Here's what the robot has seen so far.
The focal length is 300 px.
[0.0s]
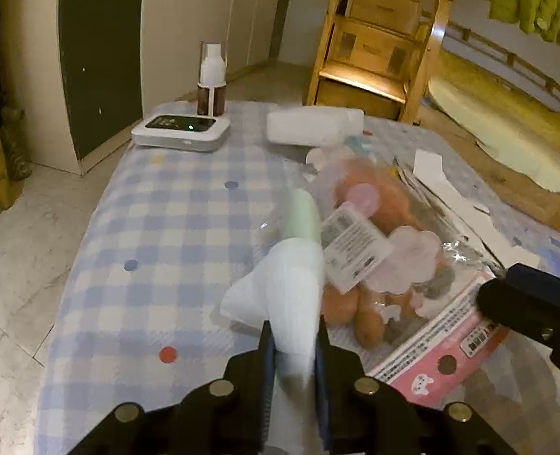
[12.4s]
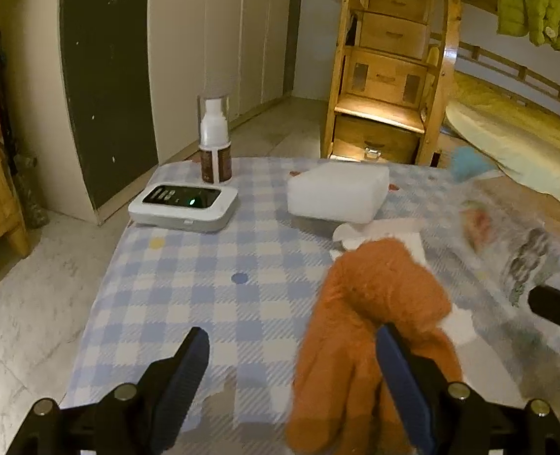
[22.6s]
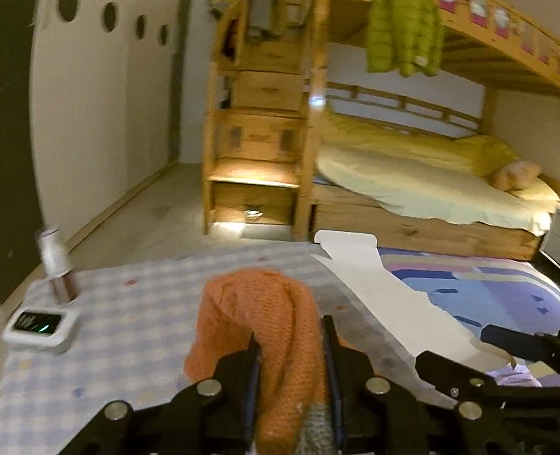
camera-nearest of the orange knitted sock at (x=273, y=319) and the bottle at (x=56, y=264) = orange knitted sock
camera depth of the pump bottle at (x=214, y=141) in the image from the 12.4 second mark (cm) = 29
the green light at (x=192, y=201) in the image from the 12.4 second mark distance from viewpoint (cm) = 26
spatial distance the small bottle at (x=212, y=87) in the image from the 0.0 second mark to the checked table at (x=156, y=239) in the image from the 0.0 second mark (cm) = 21
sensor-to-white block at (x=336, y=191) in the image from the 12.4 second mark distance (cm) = 23
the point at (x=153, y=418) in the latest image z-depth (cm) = 7
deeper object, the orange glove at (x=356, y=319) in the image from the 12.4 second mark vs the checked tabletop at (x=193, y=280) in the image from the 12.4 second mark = checked tabletop
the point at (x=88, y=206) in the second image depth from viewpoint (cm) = 91
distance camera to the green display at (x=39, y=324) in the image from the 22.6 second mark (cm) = 24
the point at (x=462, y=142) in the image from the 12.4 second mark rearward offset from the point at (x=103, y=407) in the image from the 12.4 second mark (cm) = 103
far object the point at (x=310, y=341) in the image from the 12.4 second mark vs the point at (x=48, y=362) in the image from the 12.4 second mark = point at (x=48, y=362) in the image from the 12.4 second mark
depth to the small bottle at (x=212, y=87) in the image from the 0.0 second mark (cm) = 31
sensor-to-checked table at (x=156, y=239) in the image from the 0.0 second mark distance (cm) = 19
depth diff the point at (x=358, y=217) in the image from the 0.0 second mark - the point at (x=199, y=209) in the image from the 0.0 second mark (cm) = -4
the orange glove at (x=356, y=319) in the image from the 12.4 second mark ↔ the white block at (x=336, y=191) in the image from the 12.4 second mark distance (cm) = 10
